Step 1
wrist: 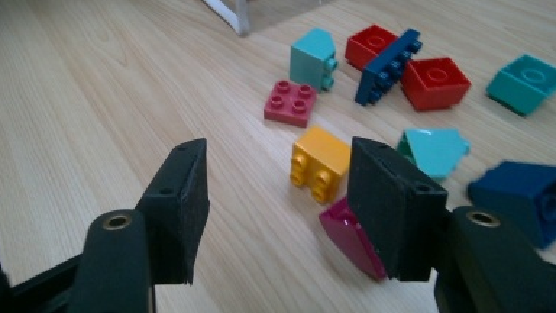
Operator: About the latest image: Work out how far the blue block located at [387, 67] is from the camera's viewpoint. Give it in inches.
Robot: 8.4
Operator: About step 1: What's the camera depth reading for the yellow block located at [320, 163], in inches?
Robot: 6.5
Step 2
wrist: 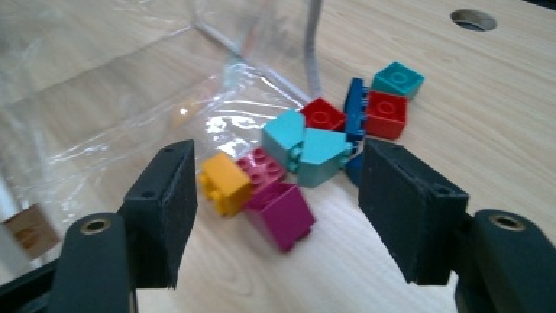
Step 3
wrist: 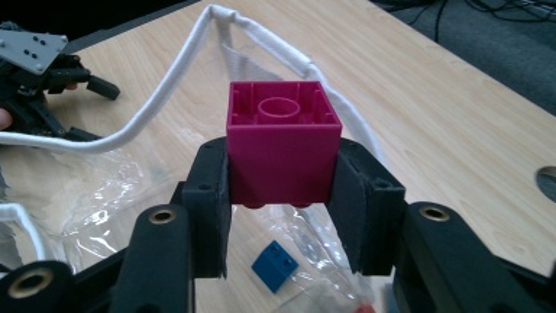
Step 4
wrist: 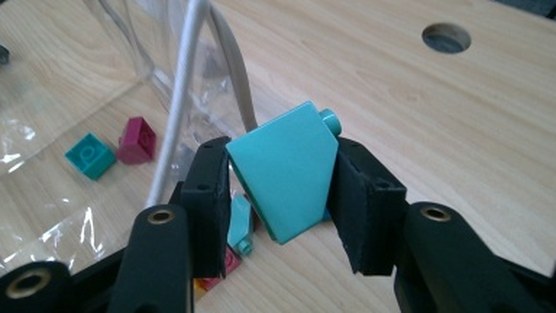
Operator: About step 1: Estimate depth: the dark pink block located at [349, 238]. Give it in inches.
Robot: 6.0
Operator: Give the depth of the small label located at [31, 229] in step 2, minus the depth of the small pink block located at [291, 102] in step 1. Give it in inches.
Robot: -1.9
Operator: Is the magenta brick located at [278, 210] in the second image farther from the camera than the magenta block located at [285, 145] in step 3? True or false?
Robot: True.
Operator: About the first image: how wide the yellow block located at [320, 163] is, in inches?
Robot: 1.3
